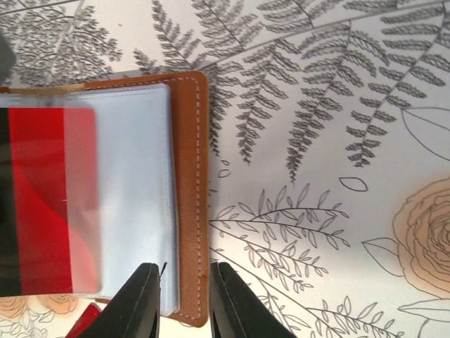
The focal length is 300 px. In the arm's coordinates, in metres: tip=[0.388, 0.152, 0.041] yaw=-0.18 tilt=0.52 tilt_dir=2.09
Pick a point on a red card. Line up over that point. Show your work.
Red card: pixel (31, 144)
Where the gripper would land: (215, 250)
Gap right in the picture ≈ -0.075 m
Gap up in the picture ≈ 0.045 m
Picture right, in the arm's axes = (cos(yaw), sin(yaw)) = (cos(-0.18), sin(-0.18)) = (0.984, -0.179)
Picture up, in the arm's axes = (-sin(yaw), cos(yaw)) = (0.179, 0.984)
Move = gap right · picture right + gap up · picture up = -0.075 · (0.984, -0.179) + 0.045 · (0.179, 0.984) = (-0.066, 0.058) m
Goal = tip + move = (0.388, 0.152) + (-0.066, 0.058) = (0.322, 0.210) m
Length of the move = √((-0.066)² + 0.058²) = 0.088 m
Lined up to begin with (within 0.02 m)? 0.088 ≥ 0.02, so no
